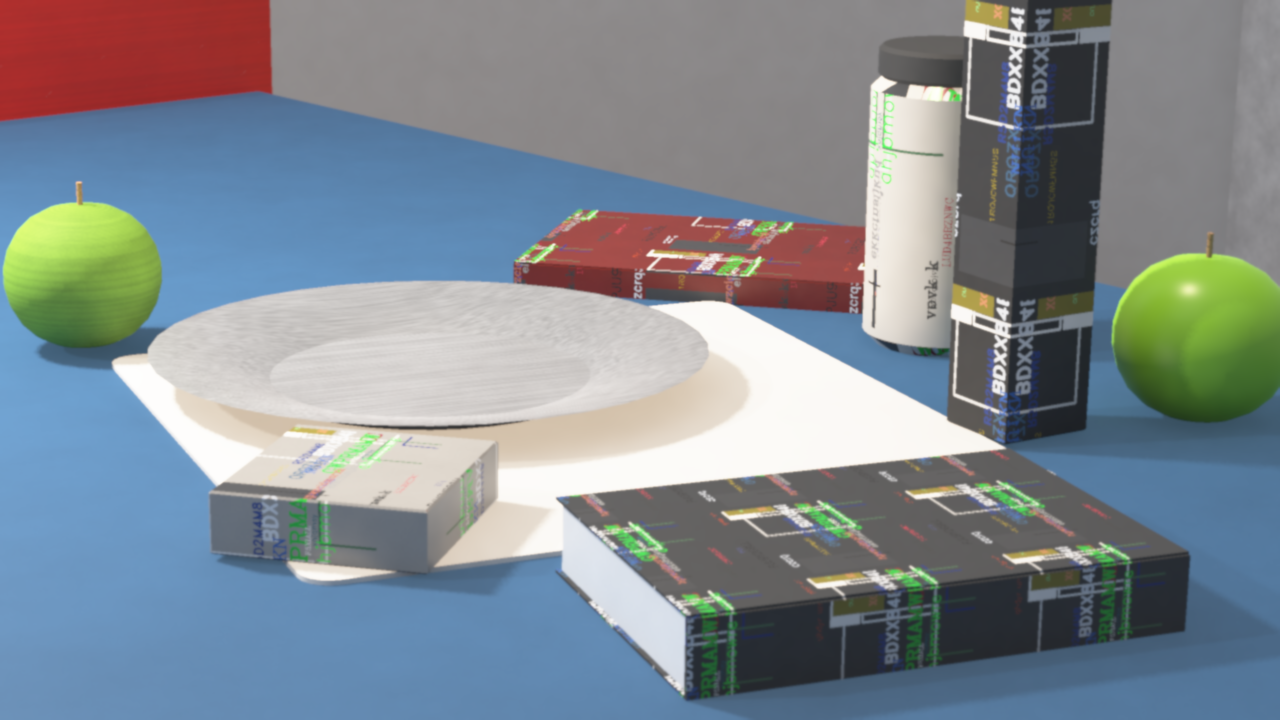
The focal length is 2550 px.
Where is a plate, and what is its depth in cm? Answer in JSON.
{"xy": [428, 354], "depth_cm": 113.7}
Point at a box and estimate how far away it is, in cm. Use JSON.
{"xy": [355, 499], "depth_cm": 87.7}
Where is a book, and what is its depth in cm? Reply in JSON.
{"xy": [702, 260], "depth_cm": 128.4}
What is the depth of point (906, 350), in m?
1.168
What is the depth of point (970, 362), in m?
1.040
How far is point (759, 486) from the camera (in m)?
0.890
